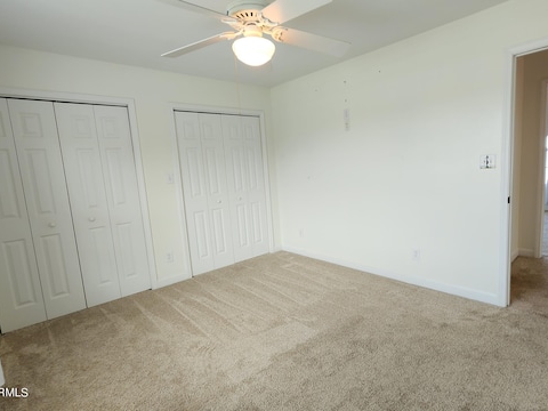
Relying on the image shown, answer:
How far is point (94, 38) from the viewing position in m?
2.60

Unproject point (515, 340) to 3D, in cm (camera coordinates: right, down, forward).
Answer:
(166, 93, 195)

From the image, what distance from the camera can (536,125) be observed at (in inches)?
129

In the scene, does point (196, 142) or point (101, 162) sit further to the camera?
point (196, 142)

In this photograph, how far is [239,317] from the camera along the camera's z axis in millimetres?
2733

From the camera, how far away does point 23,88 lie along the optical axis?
112 inches

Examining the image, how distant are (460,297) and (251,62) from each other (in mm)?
2602

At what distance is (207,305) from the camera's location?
9.99ft

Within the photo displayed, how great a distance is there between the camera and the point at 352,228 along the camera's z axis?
357 cm

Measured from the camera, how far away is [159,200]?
3591 millimetres

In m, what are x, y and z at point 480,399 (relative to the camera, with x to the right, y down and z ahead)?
(1.11, 1.04, 1.54)

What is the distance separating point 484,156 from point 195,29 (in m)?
2.52

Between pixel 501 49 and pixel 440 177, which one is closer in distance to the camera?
pixel 501 49

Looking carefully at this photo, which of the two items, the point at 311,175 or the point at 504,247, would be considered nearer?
the point at 504,247

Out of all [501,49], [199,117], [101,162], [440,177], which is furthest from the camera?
[199,117]

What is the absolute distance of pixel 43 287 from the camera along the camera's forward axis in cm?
303

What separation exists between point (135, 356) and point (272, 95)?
3.45m

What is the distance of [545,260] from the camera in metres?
3.29

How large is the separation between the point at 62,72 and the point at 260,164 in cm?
230

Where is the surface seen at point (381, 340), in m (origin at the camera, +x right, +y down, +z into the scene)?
(0.78, 0.97, 2.14)

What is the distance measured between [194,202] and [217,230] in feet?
1.54

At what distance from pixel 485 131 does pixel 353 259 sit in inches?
76.4

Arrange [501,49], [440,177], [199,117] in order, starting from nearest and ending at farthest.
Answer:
[501,49] < [440,177] < [199,117]
